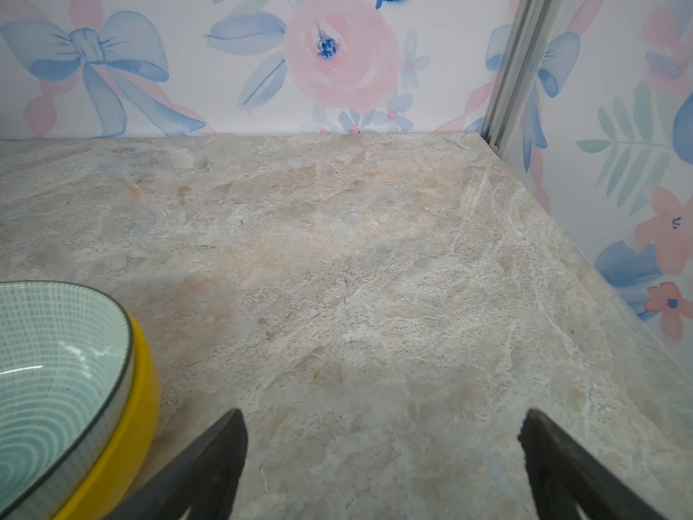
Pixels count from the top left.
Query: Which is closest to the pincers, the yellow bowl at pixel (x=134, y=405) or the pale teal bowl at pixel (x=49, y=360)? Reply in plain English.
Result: Looks like the yellow bowl.
